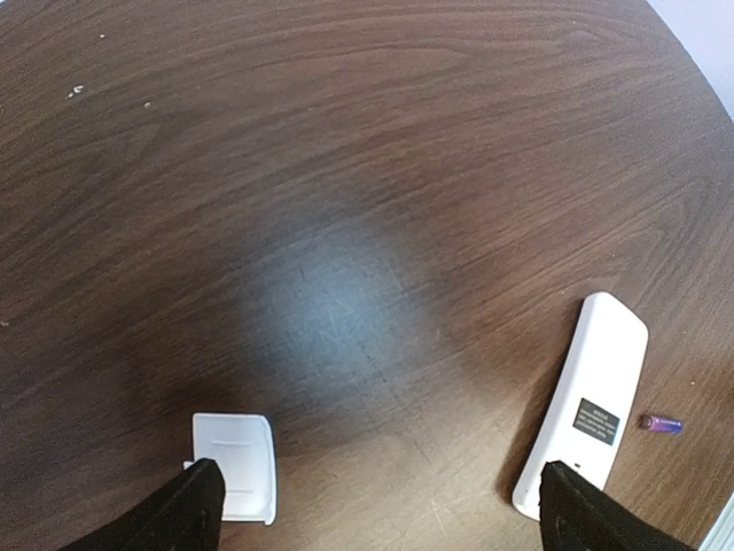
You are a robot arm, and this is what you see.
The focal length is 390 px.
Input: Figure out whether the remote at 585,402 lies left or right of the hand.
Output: Right
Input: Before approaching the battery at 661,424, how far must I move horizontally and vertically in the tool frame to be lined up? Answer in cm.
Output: Right by 19.2 centimetres, down by 8.2 centimetres
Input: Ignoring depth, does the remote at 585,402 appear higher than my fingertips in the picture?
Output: Yes
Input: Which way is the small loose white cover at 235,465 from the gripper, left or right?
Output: Left
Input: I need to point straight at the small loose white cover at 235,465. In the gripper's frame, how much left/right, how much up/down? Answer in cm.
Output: Left by 6.2 centimetres, down by 4.3 centimetres
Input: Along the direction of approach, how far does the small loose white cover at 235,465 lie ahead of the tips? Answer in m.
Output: 0.038 metres
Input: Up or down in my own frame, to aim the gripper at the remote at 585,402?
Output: Down
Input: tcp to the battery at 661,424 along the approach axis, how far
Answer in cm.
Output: 8.5 centimetres
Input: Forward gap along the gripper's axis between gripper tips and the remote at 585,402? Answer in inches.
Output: 3.0 inches
